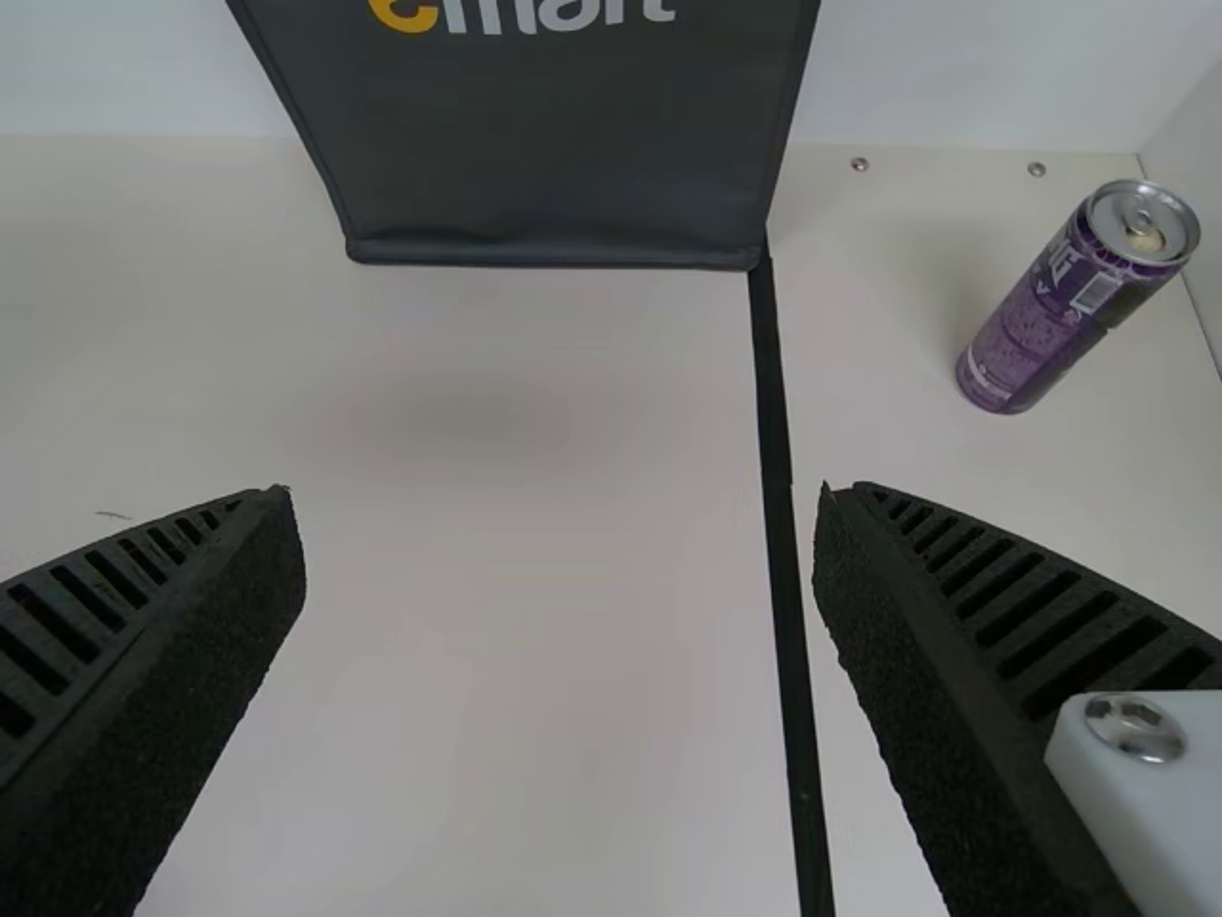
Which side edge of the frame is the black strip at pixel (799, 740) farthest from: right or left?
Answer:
left
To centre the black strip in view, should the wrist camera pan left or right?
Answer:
right
